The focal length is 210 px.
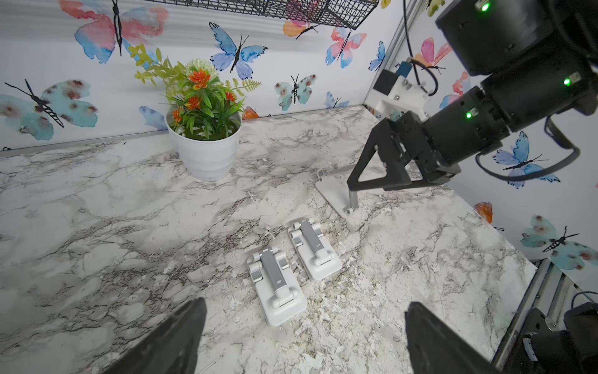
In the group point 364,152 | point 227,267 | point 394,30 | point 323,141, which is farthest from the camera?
point 394,30

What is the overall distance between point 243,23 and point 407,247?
594 millimetres

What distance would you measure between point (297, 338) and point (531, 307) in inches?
21.27

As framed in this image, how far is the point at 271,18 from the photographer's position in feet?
1.600

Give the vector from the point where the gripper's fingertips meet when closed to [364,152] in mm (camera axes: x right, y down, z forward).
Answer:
(70, -90, 141)

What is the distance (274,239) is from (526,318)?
55.4cm

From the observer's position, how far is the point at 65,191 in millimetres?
359

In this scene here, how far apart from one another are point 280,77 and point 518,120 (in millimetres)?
555

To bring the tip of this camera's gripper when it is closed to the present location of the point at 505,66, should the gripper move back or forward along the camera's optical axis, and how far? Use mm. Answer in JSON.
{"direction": "forward", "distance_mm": 65}

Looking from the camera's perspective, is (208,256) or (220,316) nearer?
(220,316)

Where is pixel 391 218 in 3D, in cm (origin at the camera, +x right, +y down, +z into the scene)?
(22.1, 6.3, 51.6)

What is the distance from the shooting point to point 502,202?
2.058 ft

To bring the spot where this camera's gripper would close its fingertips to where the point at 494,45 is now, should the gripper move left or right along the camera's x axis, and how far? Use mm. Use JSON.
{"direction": "right", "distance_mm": 134}

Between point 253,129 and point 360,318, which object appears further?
point 253,129

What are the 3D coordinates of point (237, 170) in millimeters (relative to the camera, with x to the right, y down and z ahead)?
(-147, -42, 480)

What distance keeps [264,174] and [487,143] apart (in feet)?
1.315

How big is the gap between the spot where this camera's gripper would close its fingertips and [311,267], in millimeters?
283

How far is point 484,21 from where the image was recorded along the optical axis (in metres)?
0.142

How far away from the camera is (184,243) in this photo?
1.173 ft

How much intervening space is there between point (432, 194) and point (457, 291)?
0.861 feet

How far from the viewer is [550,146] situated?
52.8 cm

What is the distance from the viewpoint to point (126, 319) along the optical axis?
11.08 inches

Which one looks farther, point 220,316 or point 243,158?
point 243,158

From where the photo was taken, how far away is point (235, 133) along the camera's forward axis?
0.379 m

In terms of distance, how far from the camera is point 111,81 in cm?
40.6

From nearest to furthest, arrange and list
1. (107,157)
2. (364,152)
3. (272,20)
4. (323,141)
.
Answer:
(364,152) → (107,157) → (272,20) → (323,141)

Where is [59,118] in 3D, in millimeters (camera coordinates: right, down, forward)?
(-463, -129, 400)
